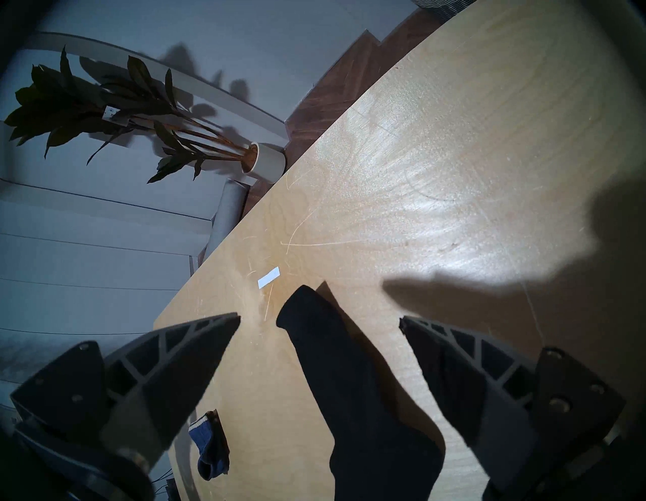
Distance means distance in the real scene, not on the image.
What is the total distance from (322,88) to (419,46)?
4.982 feet

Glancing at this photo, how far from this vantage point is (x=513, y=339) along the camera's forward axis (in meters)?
0.118

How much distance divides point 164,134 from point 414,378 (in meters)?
1.393

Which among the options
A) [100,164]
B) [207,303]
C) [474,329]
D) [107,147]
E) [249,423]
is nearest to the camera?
[474,329]

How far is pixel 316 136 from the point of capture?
1.429m

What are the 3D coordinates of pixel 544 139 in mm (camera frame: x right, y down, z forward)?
(126, -62, 113)

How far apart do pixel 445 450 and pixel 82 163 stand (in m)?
2.306

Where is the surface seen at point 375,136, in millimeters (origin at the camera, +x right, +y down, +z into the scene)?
(46, -94, 198)

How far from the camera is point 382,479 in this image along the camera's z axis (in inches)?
5.87

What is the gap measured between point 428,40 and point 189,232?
2472mm

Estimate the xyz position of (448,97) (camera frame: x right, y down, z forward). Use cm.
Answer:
(9.0, -10.7, 15.5)

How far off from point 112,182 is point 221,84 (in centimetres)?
115.7

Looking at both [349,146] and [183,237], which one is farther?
[183,237]

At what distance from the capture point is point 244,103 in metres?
1.463

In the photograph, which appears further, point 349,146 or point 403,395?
point 349,146

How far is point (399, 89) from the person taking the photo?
0.603 feet

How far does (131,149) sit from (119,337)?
1.496 meters

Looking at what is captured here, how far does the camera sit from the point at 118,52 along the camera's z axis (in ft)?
2.991

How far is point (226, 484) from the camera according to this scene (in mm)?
323

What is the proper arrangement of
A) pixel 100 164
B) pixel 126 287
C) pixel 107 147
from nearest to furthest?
pixel 107 147
pixel 100 164
pixel 126 287

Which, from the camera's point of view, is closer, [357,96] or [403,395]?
[403,395]

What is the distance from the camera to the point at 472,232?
5.52 inches

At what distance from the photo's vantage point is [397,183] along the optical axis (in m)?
0.179
